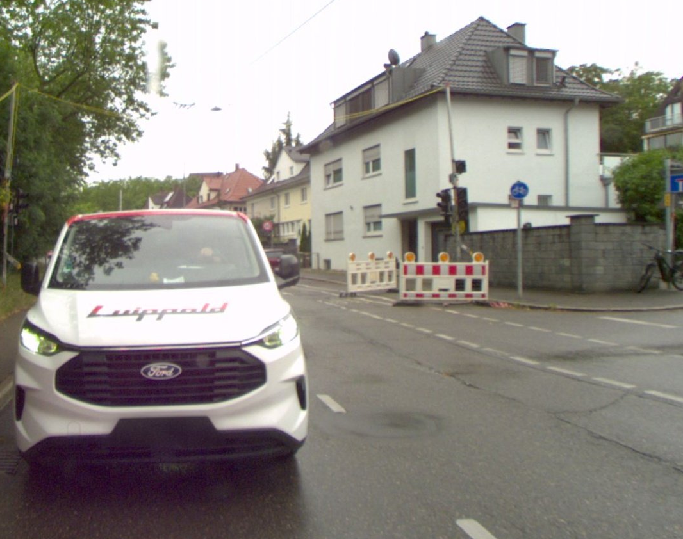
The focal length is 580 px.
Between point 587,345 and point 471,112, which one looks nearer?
point 587,345

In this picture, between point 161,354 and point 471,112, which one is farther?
point 471,112

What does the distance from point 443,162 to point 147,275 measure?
21.5 meters

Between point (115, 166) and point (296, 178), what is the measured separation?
84.1 ft

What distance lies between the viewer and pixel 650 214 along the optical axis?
83.3 ft

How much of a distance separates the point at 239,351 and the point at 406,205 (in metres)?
24.7

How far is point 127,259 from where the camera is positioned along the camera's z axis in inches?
213

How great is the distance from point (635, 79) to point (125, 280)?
289 ft

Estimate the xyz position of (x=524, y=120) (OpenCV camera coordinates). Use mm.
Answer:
(7135, -6326, 27417)

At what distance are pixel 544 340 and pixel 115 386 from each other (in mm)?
8936

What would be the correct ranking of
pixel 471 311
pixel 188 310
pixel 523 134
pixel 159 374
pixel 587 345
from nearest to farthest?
pixel 159 374
pixel 188 310
pixel 587 345
pixel 471 311
pixel 523 134

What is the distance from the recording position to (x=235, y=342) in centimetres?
355

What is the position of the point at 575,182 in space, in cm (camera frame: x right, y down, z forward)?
(935, -376, 2857)

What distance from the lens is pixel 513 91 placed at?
1041 inches

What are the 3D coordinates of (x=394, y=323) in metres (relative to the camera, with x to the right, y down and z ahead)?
(0.90, 1.10, 12.74)

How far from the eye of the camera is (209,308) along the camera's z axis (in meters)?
3.96

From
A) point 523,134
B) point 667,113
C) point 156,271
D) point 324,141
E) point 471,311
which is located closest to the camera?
point 156,271

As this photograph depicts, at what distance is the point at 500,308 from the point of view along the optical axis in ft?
50.5

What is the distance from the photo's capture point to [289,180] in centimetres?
5407

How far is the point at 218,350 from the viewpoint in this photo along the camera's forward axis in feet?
11.2

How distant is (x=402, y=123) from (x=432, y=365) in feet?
68.5

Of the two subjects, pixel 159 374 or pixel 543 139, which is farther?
pixel 543 139

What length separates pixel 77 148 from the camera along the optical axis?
27507 mm
